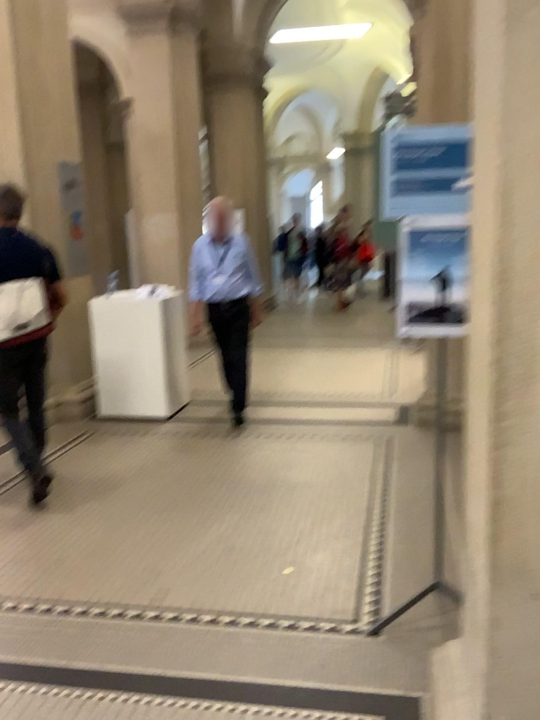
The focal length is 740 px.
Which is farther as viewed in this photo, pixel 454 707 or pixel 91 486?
pixel 91 486

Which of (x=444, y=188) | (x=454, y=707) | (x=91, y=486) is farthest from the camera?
(x=91, y=486)

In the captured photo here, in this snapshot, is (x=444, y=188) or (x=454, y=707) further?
(x=444, y=188)

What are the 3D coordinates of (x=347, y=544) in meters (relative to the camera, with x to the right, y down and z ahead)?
(0.37, 0.88, 3.50)

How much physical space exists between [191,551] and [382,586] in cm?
94

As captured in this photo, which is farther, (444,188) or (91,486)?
(91,486)

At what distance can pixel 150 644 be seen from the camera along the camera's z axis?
2.67 metres

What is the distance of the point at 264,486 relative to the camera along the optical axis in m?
4.35

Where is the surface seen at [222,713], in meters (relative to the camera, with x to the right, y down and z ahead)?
(-0.15, 1.11, 2.28)

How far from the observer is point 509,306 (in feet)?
4.63

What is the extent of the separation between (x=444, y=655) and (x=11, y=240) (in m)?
3.20

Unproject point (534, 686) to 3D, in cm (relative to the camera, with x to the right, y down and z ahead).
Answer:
(55, 68, 152)

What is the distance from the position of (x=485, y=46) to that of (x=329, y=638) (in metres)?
2.05

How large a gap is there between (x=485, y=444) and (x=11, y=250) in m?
3.29

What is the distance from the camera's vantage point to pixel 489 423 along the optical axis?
1.53 meters

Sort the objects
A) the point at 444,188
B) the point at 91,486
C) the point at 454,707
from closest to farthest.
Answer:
the point at 454,707 → the point at 444,188 → the point at 91,486

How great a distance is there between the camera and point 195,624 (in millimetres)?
2806

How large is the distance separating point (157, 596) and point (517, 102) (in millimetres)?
2407

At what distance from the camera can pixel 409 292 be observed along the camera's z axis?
8.68 feet

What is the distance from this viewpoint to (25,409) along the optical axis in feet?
13.9

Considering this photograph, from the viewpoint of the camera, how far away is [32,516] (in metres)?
3.95

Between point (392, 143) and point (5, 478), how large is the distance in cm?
320

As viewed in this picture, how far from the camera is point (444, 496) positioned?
3988mm
